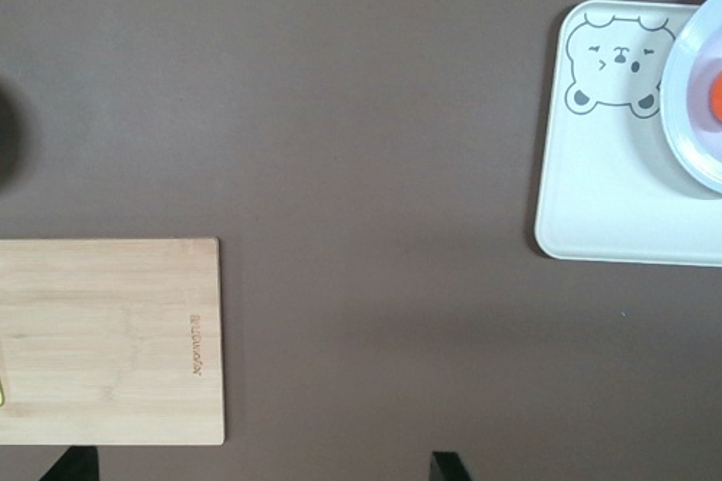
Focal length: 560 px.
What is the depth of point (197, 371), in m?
0.627
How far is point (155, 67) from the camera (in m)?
0.578
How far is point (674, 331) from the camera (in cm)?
63.4
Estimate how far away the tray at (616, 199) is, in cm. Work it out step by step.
True span ≈ 27.0 cm
Opposite edges: (646, 263), (658, 4)
Span in the image = √((658 − 646)² + (263 − 4)²) = 259 px
Distance from the camera = focal length × true span / span in the image = 560 × 27.0 / 259 = 58.4 cm
